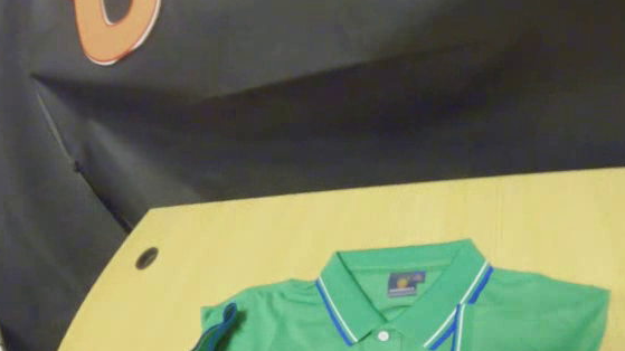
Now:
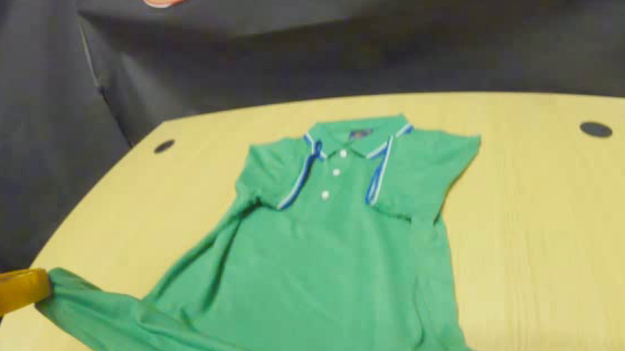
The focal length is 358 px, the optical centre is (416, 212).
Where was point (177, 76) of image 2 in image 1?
[157, 147]
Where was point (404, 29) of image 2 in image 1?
[458, 73]
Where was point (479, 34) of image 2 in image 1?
[580, 76]
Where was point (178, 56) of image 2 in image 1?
[149, 124]
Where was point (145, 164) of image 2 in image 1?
[128, 287]
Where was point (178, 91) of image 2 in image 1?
[164, 165]
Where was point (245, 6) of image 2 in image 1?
[209, 52]
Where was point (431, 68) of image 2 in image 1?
[505, 132]
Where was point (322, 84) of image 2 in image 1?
[342, 158]
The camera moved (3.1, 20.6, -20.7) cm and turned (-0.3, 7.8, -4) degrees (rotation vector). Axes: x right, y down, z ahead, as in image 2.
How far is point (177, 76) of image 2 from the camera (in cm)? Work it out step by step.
In image 1: (157, 147)
Lens distortion: too large to triangulate
Estimated depth: about 69.0 cm
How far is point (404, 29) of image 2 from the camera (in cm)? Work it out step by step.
In image 1: (458, 73)
Lens distortion: too large to triangulate
Estimated depth: about 57.7 cm
